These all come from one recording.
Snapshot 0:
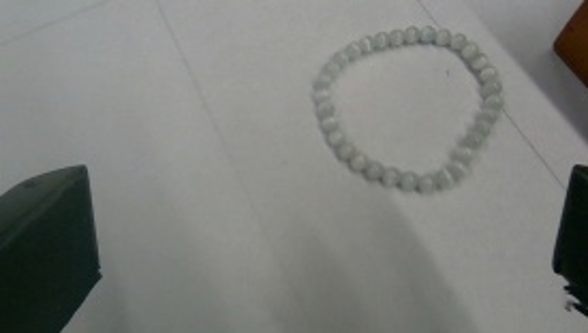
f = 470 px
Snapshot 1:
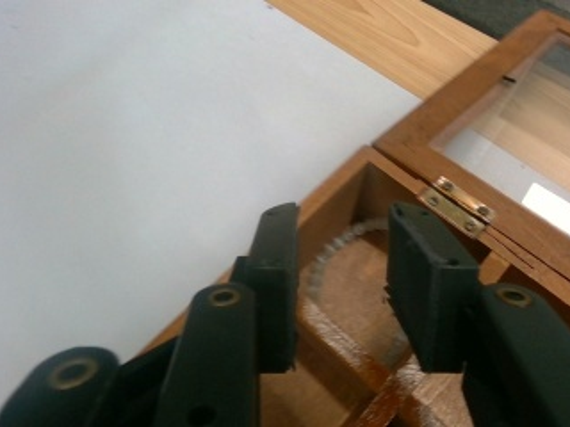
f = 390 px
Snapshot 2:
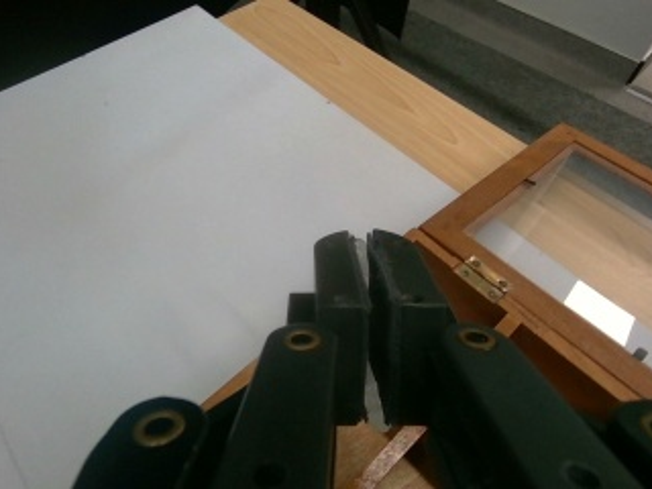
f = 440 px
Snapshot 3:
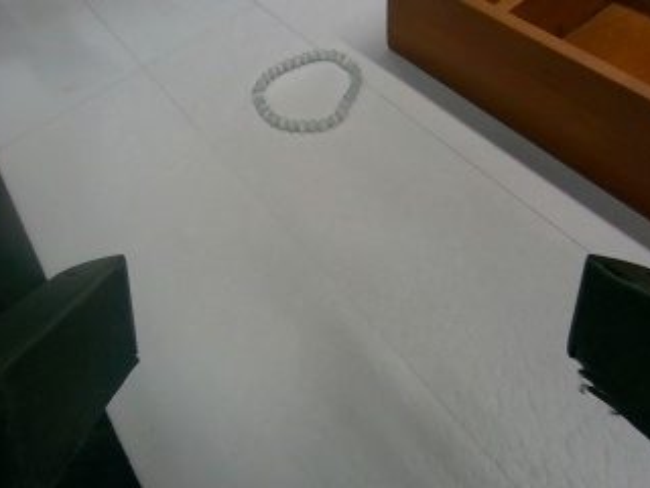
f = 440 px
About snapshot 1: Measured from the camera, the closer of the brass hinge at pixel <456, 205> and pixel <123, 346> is the brass hinge at pixel <456, 205>.
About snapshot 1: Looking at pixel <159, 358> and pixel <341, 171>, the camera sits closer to pixel <159, 358>.
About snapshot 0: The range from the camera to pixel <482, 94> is 6.4 inches.
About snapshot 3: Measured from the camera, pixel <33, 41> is 12.4 inches away.
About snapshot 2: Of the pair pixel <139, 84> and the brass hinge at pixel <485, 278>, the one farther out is pixel <139, 84>.
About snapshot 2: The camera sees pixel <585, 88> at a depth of 53.4 inches.
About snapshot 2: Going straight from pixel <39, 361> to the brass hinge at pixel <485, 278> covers 9.6 inches.
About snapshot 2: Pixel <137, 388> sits 9.3 inches from the camera.
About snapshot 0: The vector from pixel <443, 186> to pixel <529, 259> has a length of 1.3 inches.
